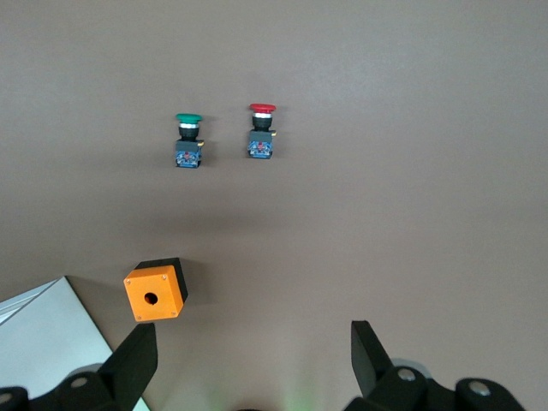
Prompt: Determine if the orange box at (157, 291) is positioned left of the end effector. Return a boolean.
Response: true

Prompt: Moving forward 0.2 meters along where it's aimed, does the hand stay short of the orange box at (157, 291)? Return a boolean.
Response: true

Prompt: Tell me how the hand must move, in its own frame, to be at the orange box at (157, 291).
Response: left: 0.173 meters, down: 0.115 meters, forward: 0.347 meters

